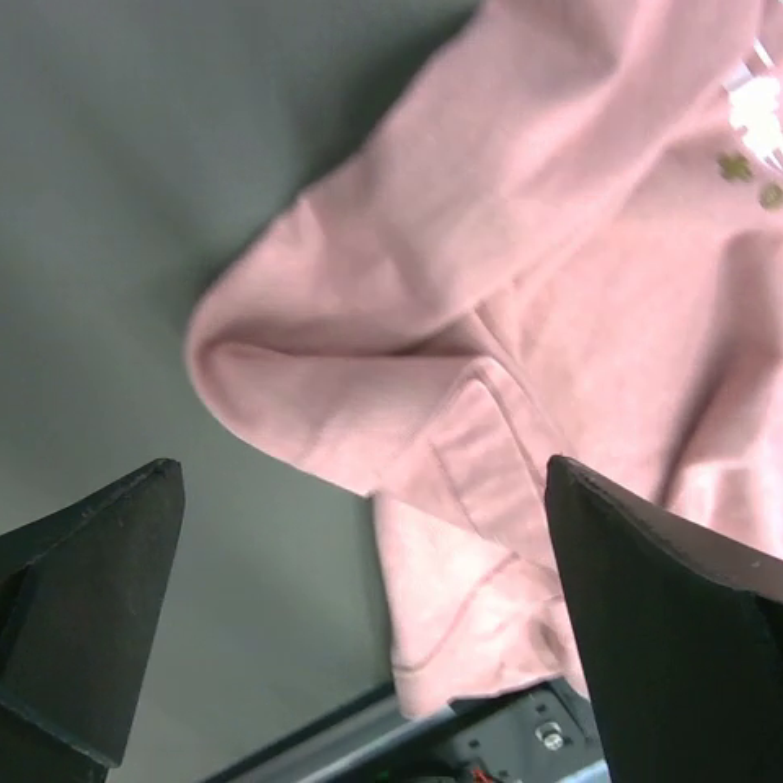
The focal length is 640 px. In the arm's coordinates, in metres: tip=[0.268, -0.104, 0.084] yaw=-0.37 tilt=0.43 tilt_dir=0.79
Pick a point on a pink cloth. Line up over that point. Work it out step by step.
Pink cloth: at (416, 335)
Where the gripper would land: (337, 395)
Error right in the image ≈ 0.025 m
Error up in the image ≈ 0.012 m
Image right, in the arm's axes = (cos(yaw), sin(yaw)) = (cos(-0.37), sin(-0.37)) = (0.932, -0.362)
Image up, in the arm's axes = (-sin(yaw), cos(yaw)) = (0.362, 0.932)
Move = error right × image right + error up × image up = 0.025 × (0.932, -0.362) + 0.012 × (0.362, 0.932) = (0.028, 0.002) m
Target = tip + move = (0.268, -0.104) + (0.028, 0.002) = (0.296, -0.102) m
Distance to move = √(0.028² + 0.002²) = 0.028 m
Lined up to begin with (within 0.02 m)? 0.028 ≥ 0.02, so no
